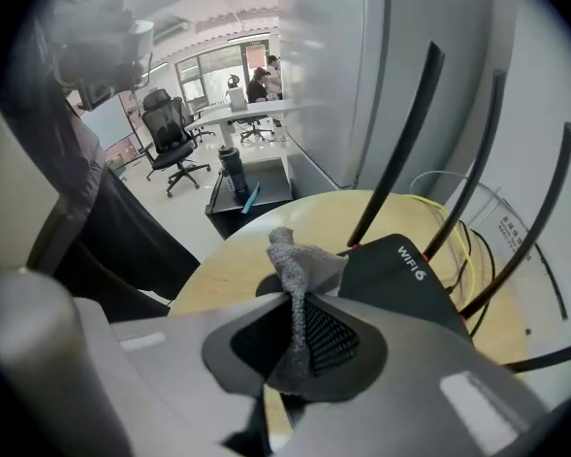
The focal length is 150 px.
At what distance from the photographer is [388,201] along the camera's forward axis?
23.6cm

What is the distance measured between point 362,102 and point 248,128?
123.58 inches

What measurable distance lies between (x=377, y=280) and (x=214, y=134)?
4025 millimetres

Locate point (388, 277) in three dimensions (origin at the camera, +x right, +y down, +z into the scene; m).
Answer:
(0.095, 0.047, 0.115)

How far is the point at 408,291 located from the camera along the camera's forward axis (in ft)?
0.339

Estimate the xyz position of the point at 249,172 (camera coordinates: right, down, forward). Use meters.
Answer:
(-0.198, -0.303, 0.756)

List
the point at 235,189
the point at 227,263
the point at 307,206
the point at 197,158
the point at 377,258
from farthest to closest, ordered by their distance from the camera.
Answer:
1. the point at 197,158
2. the point at 235,189
3. the point at 307,206
4. the point at 227,263
5. the point at 377,258

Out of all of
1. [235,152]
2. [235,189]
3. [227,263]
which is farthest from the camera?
[235,189]

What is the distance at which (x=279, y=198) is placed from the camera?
609mm

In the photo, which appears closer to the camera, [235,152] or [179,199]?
[235,152]

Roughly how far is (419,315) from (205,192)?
6.082ft

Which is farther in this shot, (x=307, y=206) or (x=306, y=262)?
(x=307, y=206)

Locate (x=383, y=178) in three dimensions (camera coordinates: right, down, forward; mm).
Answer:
(81, -42, 102)

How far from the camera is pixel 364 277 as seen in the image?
0.391 feet

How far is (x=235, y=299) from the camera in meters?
0.161

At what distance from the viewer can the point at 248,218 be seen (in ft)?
2.100

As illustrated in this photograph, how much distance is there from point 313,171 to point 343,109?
0.218m

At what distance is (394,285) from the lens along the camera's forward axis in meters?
0.110

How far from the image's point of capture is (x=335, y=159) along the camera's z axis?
0.294m

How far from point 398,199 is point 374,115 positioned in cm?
16.7

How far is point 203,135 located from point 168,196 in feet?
8.170

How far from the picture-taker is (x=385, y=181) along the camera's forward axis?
0.332ft

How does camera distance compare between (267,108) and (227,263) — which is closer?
(227,263)
